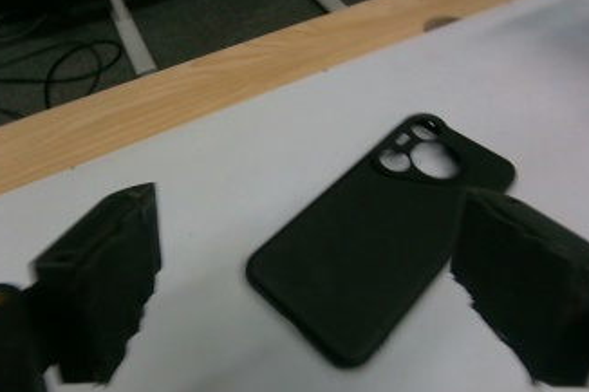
Estimate the black phone case at [344, 270]'s real width, not how big it looks in the image. Use a full sentence. The breadth of the black phone case at [344, 270] is about 0.074 m.
Where along the depth axis is the black phone case at [344, 270], counting from the camera? Use a full sentence. The camera sees the black phone case at [344, 270] at a depth of 0.201 m.
